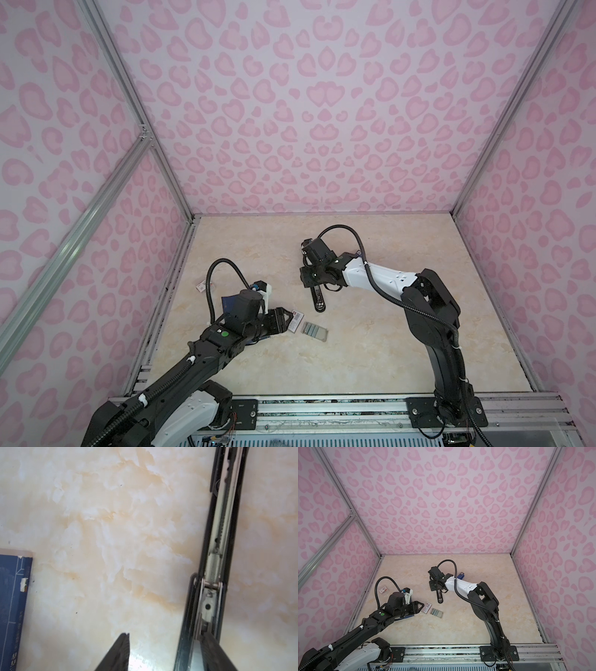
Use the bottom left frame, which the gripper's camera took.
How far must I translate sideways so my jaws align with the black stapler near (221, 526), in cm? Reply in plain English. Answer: Seen from the wrist camera, the black stapler near (221, 526) is offset from the fingertips by 4.7cm to the right.
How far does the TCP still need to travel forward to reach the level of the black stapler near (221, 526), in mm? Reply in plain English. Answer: The remaining forward travel before the fingers are even with the black stapler near (221, 526) is 59mm.
